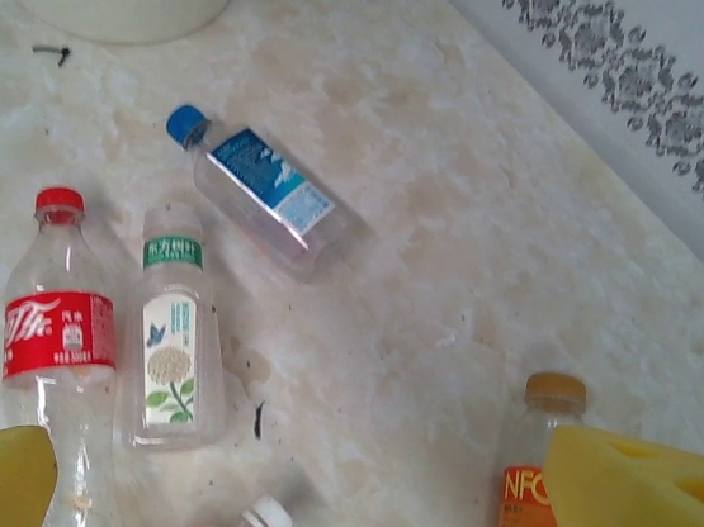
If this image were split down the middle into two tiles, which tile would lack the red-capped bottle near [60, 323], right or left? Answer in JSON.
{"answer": "right"}

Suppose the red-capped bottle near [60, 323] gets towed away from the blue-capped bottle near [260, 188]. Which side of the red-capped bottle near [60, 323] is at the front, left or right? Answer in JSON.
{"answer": "left"}

